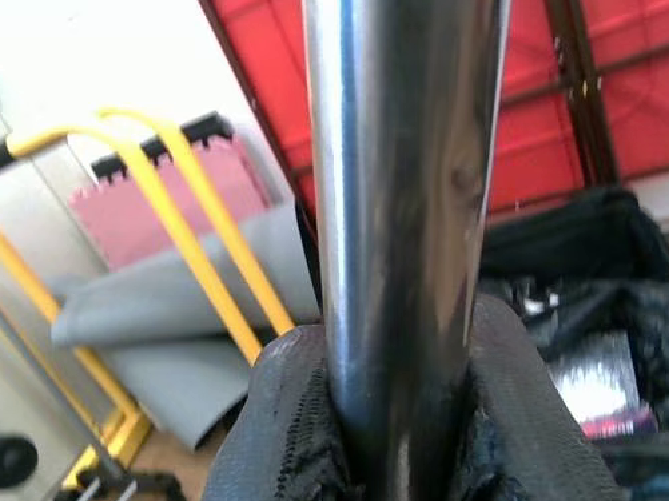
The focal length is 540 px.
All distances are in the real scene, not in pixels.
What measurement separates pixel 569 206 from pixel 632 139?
0.968ft

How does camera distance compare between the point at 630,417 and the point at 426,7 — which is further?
the point at 630,417

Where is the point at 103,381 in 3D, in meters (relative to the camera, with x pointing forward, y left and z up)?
(1.303, 0.565, -0.321)

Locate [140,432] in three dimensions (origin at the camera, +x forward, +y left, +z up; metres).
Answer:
(1.340, 0.487, -0.458)

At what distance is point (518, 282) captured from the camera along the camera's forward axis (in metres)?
0.876

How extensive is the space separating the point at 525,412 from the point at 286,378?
0.096ft

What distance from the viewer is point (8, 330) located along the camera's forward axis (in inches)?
39.30

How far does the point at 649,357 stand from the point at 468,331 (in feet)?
2.499

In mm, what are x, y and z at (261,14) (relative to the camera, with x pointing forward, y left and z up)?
(1085, 146, 469)

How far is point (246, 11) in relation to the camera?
3.578 ft

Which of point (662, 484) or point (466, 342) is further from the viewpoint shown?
point (662, 484)

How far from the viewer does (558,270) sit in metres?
0.868

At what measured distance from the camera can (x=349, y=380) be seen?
0.067 m

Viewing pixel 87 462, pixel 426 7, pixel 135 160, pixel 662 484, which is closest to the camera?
pixel 426 7

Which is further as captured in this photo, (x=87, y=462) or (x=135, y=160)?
(x=87, y=462)

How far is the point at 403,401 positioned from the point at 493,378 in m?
0.012

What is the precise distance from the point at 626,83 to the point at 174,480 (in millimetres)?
1136

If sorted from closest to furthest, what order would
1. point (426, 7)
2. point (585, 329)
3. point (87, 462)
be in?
point (426, 7)
point (585, 329)
point (87, 462)

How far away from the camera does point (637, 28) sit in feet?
3.060

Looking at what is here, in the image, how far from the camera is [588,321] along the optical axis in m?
0.749

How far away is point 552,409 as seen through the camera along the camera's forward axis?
0.213ft

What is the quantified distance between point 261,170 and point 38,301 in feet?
1.941

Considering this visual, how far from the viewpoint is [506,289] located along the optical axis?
33.95 inches
